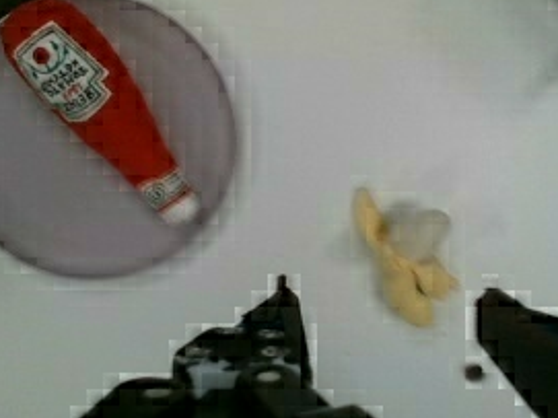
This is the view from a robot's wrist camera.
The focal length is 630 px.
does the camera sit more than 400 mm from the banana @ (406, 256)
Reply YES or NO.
YES
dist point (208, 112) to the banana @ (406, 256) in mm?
213
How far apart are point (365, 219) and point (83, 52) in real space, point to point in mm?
272
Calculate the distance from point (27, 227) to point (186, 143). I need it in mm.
151
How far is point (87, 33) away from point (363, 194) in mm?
265
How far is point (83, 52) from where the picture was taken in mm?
497
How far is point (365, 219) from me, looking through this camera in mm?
558
